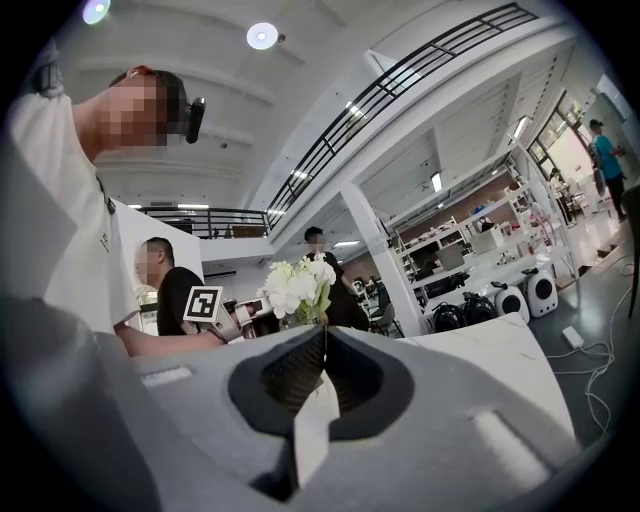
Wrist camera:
**Question:** Which of the surface at (231, 256) or the surface at (363, 155) is the shorter distance from the camera?
**Answer:** The surface at (363, 155)

**Question:** Distance from camera: which is greater, the surface at (337, 177) or the surface at (400, 135)?
**Answer:** The surface at (337, 177)

**Question:** Where along the depth axis is the surface at (303, 134), counting from the camera? Round it.
**Answer:** Approx. 445 centimetres

**Question:** what is distance of the surface at (251, 274) to the camera
Round it.
**Answer:** Approx. 427 centimetres

**Question:** What's the range from the camera to the surface at (211, 190)? Round it.
**Answer:** Approx. 497 centimetres

